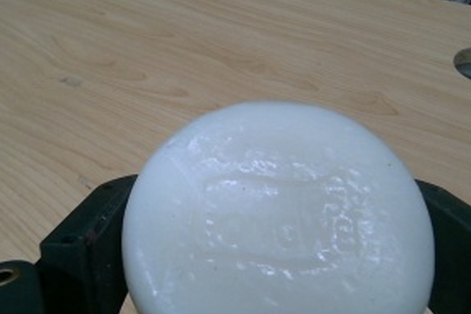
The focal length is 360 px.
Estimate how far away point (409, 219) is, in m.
0.073
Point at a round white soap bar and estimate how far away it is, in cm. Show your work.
Location: (278, 247)
Edge pixels: (123, 242), (432, 242)
Apparent span = 432 - 123 = 309 px
True span ~ 6.3 cm
Distance = focal length * true span / apparent span = 360 * 6.3 / 309 = 7.3 cm
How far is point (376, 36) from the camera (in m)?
0.335
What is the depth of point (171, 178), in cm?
7.6
